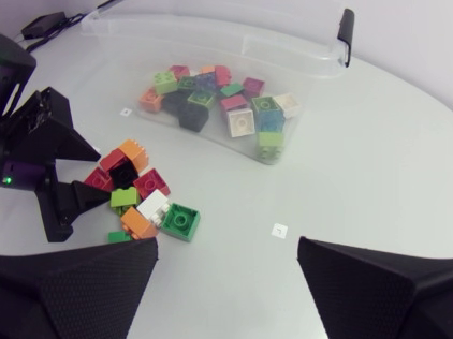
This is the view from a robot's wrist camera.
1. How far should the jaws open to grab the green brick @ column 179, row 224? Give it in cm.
3.5
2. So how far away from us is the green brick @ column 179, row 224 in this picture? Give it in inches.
9.7
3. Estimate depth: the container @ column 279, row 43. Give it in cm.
14.9
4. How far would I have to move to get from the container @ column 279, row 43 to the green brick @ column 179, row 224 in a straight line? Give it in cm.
19.2
